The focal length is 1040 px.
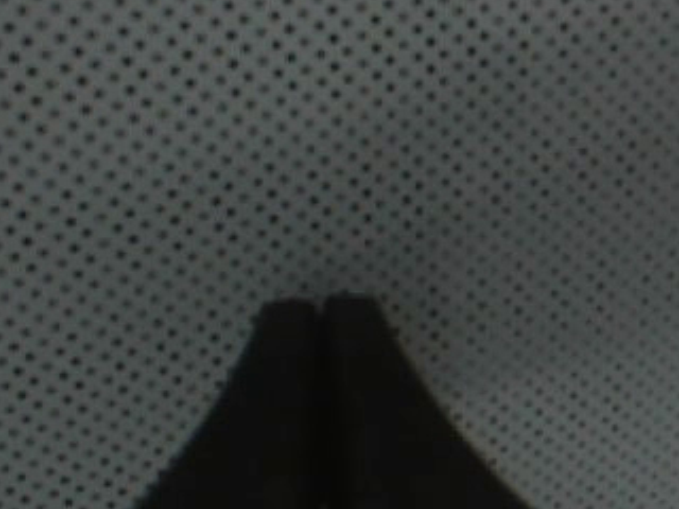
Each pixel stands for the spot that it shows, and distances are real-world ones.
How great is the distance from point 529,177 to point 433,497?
56 millimetres

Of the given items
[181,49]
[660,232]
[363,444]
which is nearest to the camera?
[363,444]

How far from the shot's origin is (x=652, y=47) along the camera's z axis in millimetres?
123

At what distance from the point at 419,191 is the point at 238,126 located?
0.077ft

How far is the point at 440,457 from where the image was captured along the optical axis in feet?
0.286

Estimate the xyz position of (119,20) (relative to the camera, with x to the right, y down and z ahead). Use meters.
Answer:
(-0.023, -0.025, 0.109)

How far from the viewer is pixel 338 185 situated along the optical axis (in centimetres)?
12.2

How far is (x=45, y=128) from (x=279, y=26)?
0.090 feet

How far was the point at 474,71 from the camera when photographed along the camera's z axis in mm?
120

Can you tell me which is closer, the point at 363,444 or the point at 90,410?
the point at 363,444

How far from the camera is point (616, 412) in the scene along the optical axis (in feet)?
0.478

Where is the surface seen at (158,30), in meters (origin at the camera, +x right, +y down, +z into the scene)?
(-0.019, -0.024, 0.110)

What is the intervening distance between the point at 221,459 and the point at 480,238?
0.053 m

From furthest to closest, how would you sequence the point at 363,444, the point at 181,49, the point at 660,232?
the point at 660,232
the point at 181,49
the point at 363,444

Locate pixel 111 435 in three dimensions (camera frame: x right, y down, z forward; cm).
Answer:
(-2.7, 2.1, 12.9)

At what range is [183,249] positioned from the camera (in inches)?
4.78

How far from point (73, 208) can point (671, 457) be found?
0.089 meters

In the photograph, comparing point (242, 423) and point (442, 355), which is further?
point (442, 355)

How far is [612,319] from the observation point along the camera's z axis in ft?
0.456

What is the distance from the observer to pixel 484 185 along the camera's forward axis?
12.6 cm

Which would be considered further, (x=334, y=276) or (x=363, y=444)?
(x=334, y=276)

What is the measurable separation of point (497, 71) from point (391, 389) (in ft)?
0.140

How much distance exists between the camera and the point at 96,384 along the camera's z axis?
0.413 ft
